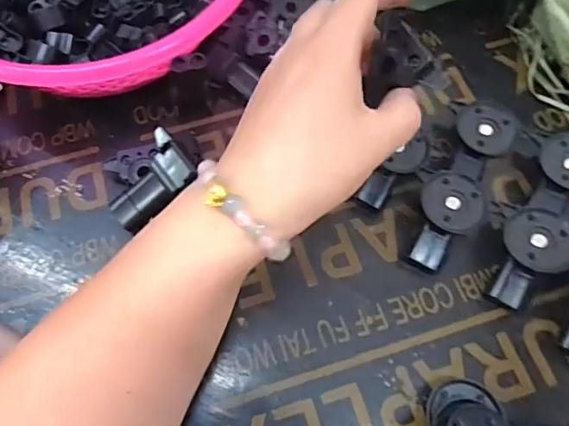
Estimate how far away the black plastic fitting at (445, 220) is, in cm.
35.5
